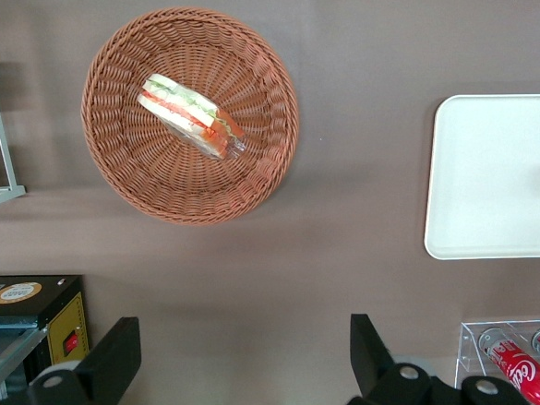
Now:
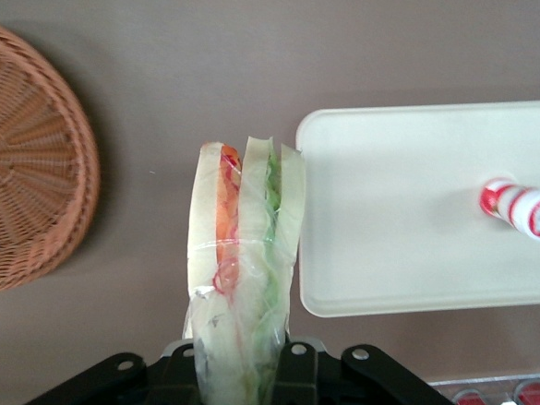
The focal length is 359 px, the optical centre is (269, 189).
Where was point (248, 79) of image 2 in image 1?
[402, 70]
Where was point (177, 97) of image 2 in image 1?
[347, 81]
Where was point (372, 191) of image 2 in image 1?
[487, 160]
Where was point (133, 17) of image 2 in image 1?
[322, 20]
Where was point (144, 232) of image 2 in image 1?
[308, 187]
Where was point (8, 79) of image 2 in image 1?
[228, 63]
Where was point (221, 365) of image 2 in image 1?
moved
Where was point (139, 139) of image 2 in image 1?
[315, 113]
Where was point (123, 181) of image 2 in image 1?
[298, 145]
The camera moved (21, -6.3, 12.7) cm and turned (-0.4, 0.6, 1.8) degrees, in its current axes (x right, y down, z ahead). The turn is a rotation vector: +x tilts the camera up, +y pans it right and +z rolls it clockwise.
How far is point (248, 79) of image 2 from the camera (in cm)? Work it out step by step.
Same point in image 1: (402, 70)
Lens distortion: small
Without the rotation = (402, 70) rotated by (0.4, -0.6, -1.8) degrees = (394, 64)
Disparity in x = 394 - 248 = 146 px
Pixels from centre = 394 - 269 = 125 px
Depth = (focal length * move right - pixels from centre * move ahead) / disparity = (359 * 21 - 125 * 12.7) / 146 = (7539 - 1587.5) / 146 = 5951.5 / 146 = 40.8 cm
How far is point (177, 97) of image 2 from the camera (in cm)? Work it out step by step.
Same point in image 1: (347, 81)
Lens distortion: small
Without the rotation = (347, 81) rotated by (0.4, -0.6, -1.8) degrees = (340, 76)
Disparity in x = 340 - 177 = 163 px
Pixels from centre = 340 - 269 = 71 px
Depth = (focal length * move right - pixels from centre * move ahead) / disparity = (359 * 21 - 71 * 12.7) / 163 = (7539 - 901.7) / 163 = 6637.3 / 163 = 40.7 cm
